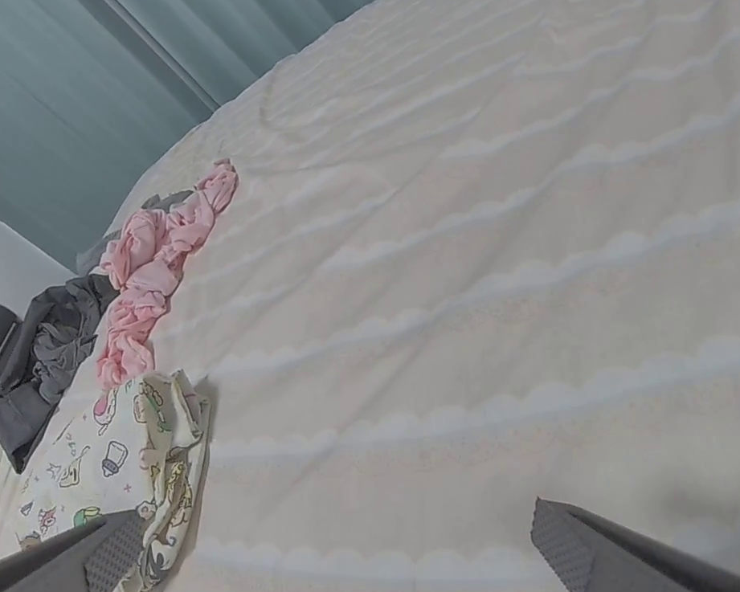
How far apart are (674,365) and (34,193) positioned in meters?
2.599

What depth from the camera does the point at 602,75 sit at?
0.307 meters

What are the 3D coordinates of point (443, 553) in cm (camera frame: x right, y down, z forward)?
(3.7, 12.2, 17.9)

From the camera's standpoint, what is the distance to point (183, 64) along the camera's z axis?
4.453 feet

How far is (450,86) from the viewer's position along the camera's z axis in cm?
44.1

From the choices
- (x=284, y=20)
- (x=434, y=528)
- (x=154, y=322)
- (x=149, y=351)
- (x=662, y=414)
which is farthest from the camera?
(x=284, y=20)

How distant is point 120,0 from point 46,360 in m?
1.331

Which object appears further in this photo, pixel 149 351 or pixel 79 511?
pixel 149 351

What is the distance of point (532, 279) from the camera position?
9.48 inches

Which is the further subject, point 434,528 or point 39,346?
point 39,346

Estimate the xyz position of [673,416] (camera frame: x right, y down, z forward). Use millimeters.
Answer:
(136, 52, 160)

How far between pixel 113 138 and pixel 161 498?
183.0cm

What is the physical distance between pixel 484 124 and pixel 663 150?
0.156 m

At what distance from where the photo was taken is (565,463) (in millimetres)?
176

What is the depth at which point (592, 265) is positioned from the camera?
0.223m

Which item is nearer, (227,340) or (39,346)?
(227,340)

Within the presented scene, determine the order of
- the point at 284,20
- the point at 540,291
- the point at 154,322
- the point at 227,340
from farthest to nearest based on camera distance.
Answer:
the point at 284,20, the point at 154,322, the point at 227,340, the point at 540,291

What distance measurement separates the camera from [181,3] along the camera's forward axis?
1.183 meters

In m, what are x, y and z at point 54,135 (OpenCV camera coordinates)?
(-1.444, -0.765, 1.537)

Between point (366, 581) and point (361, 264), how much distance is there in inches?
8.97

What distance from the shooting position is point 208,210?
624 millimetres

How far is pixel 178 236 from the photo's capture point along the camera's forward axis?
1.927 feet

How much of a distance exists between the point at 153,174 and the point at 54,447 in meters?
1.134
